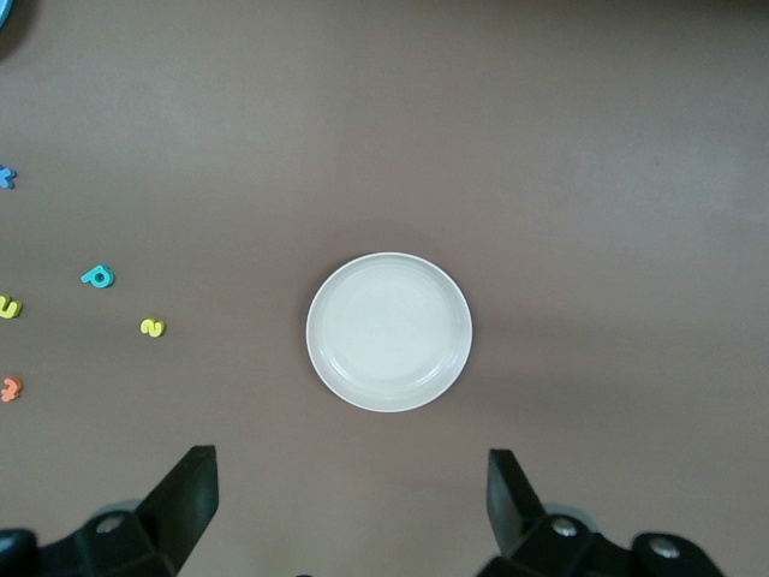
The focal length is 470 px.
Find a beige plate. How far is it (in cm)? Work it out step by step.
Location: (389, 333)
Edges: (305, 332), (472, 332)
Apparent size = 472 - 305 = 167 px
True size ≈ 20.1 cm
Distance = focal length × true size / apparent size = 470 × 20.1 / 167 = 56.6 cm
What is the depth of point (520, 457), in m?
0.614
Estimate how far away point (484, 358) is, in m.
0.589
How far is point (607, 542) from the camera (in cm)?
10.6
